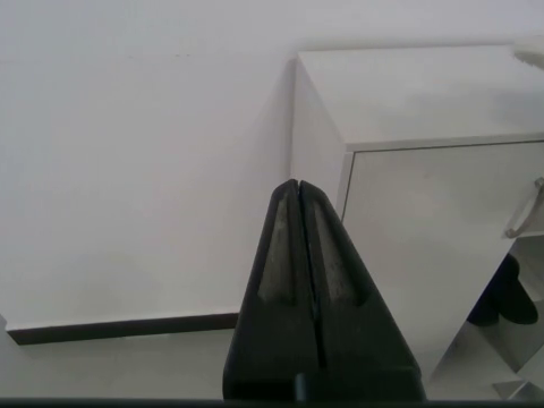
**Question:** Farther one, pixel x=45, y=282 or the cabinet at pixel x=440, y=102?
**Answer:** Pixel x=45, y=282.

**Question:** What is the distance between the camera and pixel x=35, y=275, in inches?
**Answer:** Around 33.0 inches.

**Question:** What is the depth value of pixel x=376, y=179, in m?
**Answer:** Around 0.417 meters.

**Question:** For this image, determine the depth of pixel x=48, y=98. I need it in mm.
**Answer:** Around 578 millimeters.

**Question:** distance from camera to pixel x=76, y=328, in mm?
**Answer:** Around 967 millimeters.

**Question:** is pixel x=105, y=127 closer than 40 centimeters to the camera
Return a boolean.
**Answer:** False

